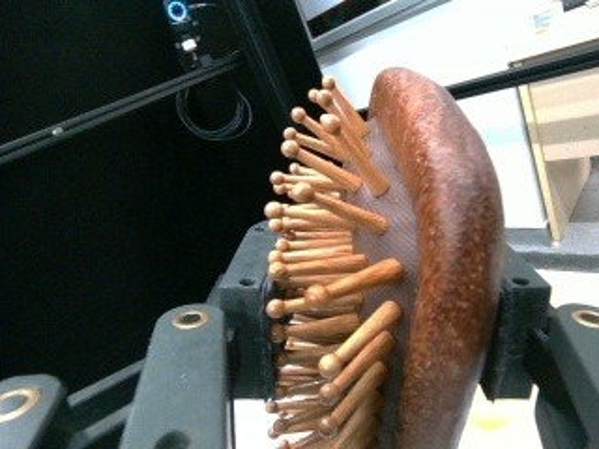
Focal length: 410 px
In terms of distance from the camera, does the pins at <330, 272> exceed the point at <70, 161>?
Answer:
no
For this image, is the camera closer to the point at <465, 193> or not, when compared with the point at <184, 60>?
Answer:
yes
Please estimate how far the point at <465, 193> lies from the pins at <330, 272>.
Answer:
1.4 in
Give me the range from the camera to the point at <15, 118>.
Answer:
43.8 in
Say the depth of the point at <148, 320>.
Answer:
53.9 in
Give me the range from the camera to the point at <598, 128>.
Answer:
45.1 in
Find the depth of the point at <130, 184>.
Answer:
51.4 in
